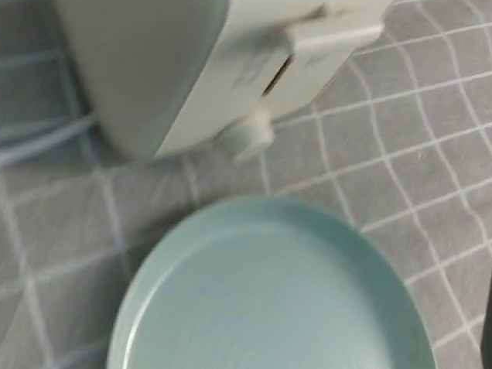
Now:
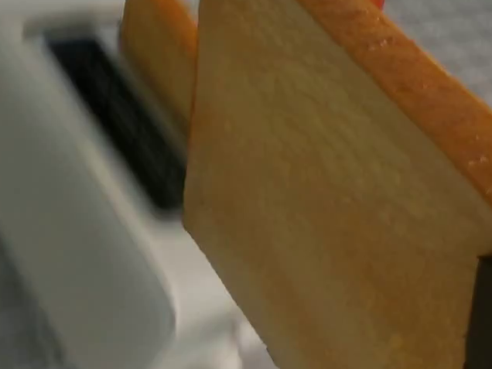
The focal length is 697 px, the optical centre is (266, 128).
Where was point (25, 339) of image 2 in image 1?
[48, 84]
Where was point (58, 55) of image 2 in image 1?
out of view
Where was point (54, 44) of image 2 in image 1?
out of view
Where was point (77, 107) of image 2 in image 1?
out of view
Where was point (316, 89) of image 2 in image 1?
out of view
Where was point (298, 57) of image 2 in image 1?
out of view
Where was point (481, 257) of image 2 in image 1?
on the gripper
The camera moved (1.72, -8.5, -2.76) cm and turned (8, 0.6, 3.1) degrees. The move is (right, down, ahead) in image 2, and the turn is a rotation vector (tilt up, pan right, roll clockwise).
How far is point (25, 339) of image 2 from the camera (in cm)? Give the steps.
In image 1: (48, 84)
Lens distortion: small
With the camera's turn undone = (48, 84) rotated by (-8, -0.6, -3.1) degrees = (40, 194)
Shift in y = 194 − 339 = -145 px
Pixels from centre = 194 − 128 = 66 px
Depth = (focal length × move down − pixels from centre × move ahead) ÷ shift = (697 × (-8.5) − 66 × (-2.76)) ÷ (-145) = (-5924.5 − (-182.16)) ÷ (-145) = -5742.34 ÷ (-145) = 39.6 cm
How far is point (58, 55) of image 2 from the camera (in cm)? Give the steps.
In image 1: out of view, so can't triangulate
Depth ≈ 33.6 cm
